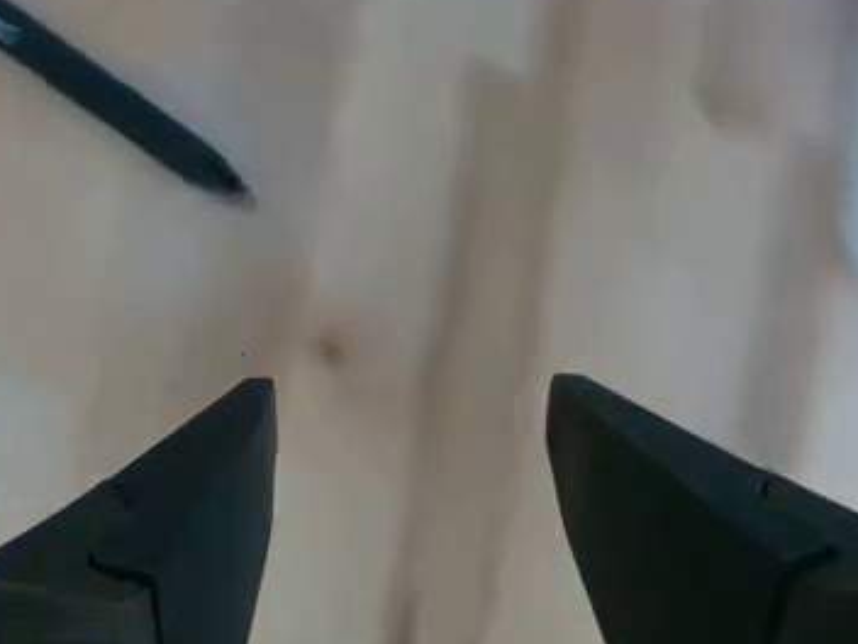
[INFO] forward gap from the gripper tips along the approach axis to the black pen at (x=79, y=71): 3.5 inches
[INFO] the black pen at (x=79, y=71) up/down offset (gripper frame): 1.5 inches up
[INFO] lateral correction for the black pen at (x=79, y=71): left
